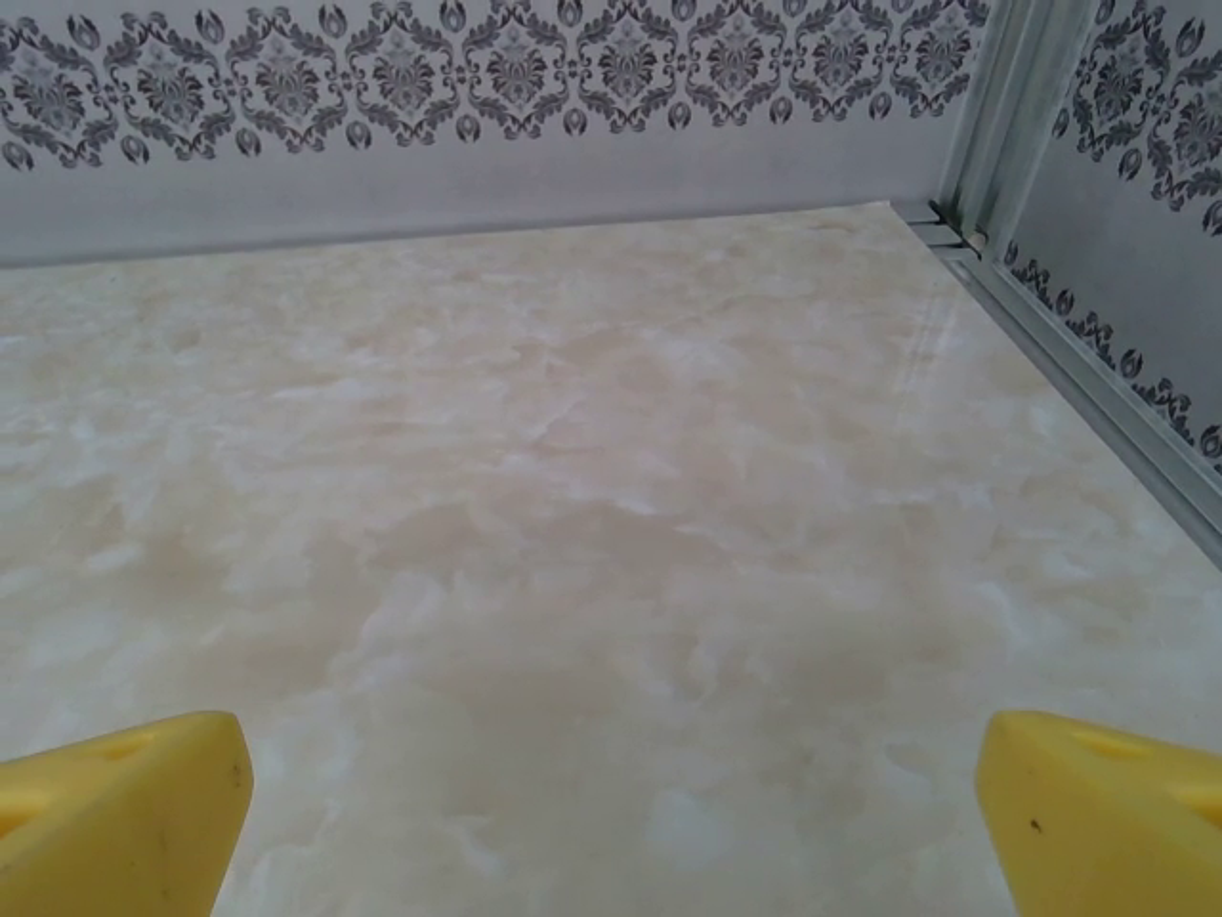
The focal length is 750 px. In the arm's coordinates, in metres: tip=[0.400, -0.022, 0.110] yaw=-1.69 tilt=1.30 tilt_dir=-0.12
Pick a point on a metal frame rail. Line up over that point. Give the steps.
Metal frame rail: pixel (1070, 363)
Where the gripper would land: below the image
Error right in the image ~ 0.220 m
Error up in the image ~ 0.251 m
Image right, in the arm's axes = (cos(yaw), sin(yaw)) = (cos(-1.69), sin(-1.69)) = (-0.119, -0.993)
Image up, in the arm's axes = (-sin(yaw), cos(yaw)) = (0.993, -0.119)
Move = error right * image right + error up * image up = 0.220 * (-0.119, -0.993) + 0.251 * (0.993, -0.119) = (0.223, -0.248) m
Target = tip + move = (0.400, -0.022) + (0.223, -0.248) = (0.623, -0.270) m
Distance to move = sqrt(0.223**2 + (-0.248)**2) = 0.334 m
Lined up before moving (within 0.02 m)? 0.334 >= 0.02, so no
